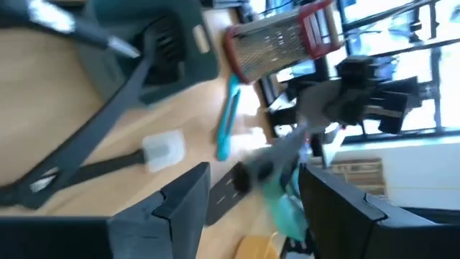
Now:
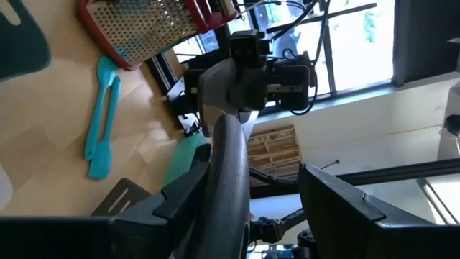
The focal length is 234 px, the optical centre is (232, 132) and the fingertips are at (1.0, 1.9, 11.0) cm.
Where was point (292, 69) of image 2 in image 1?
[394, 95]
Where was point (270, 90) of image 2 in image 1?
[368, 111]
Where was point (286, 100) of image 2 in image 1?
[383, 121]
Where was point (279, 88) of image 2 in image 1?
[377, 111]
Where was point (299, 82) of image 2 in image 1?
[400, 108]
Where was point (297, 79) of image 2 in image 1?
[399, 105]
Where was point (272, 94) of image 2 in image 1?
[370, 115]
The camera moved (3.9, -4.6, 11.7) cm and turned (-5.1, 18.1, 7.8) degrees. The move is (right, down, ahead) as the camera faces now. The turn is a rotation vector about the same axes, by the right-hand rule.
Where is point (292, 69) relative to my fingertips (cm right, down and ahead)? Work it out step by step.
Match in image 1: (394, 95)
Lens distortion: small
Without the rotation = (394, 95) rotated by (5.1, -18.1, -7.8) degrees = (297, 66)
Parallax in x = 297 − 292 = 5 px, too small to triangulate
Depth by eye ≈ 33.8 cm
Right of the camera = (x − centre x) × depth / focal length = (292 − 232) × 33.8 / 234 = 8.7 cm
Down from the camera = (y − centre y) × depth / focal length = (69 − 132) × 33.8 / 234 = -9.1 cm
From the fingertips = (right, down, depth) − fingertips = (8.7, -9.1, 33.8) − (1.0, 1.9, 11.0) = (7.7, -11.0, 22.8) cm
Is that point where the fingertips would close? no
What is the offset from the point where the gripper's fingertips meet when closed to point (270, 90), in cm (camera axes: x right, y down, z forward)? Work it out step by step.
Match in image 1: (368, 111)
Lens distortion: small
Without the rotation = (368, 111) rotated by (5.1, -18.1, -7.8) degrees = (278, 82)
Parallax in x = 278 − 270 = 8 px, too small to triangulate
Depth by eye ≈ 35.2 cm
Right of the camera = (x − centre x) × depth / focal length = (270 − 232) × 35.2 / 234 = 5.7 cm
Down from the camera = (y − centre y) × depth / focal length = (90 − 132) × 35.2 / 234 = -6.3 cm
From the fingertips = (right, down, depth) − fingertips = (5.7, -6.3, 35.2) − (1.0, 1.9, 11.0) = (4.7, -8.2, 24.2) cm
Is that point where the fingertips would close? no
